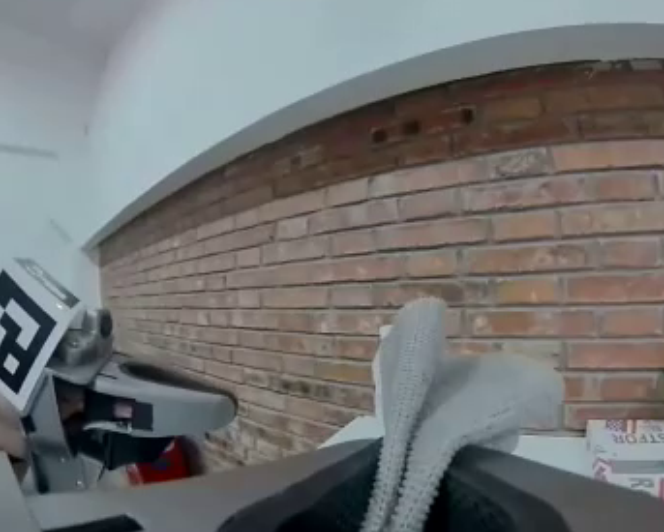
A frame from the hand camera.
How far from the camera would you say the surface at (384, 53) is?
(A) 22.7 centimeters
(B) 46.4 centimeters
B
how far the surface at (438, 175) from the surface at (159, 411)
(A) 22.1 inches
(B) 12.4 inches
A
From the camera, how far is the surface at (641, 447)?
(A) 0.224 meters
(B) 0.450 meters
A
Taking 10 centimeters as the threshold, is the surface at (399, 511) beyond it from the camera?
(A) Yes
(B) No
B
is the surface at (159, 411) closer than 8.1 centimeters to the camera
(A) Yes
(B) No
B
